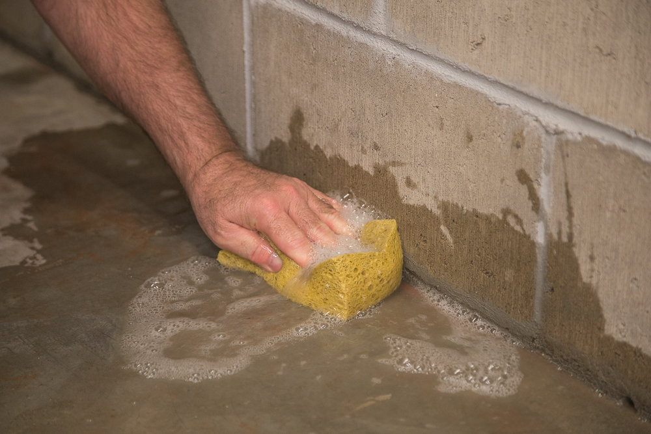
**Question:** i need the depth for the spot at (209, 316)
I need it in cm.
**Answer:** approximately 95.1 cm

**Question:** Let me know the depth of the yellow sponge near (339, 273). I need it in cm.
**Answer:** approximately 92.4 cm

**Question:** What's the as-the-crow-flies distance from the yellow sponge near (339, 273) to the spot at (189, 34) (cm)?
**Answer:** approximately 40.4 cm

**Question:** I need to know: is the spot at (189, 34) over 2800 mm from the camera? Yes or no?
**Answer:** no

